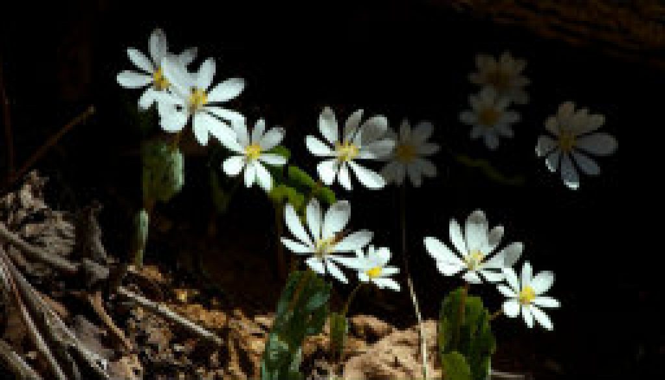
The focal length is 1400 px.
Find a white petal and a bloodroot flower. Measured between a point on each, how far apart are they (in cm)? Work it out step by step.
White petal: pixel (296, 225), depth ≈ 57.8 cm
Bloodroot flower: pixel (574, 143), depth ≈ 69.3 cm
Offset across the image ≈ 13.9 cm
Depth offset = 69.3 − 57.8 = 11.5 cm
Straight-line distance = √(offset across the image² + depth offset²) = √(13.9² + 11.5²) = 18.0 cm
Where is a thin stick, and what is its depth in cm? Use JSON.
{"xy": [169, 316], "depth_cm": 59.1}
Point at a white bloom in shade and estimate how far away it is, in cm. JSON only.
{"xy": [473, 251], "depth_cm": 59.6}
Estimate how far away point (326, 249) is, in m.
0.572
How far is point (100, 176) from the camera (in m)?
0.638
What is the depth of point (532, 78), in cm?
76.7
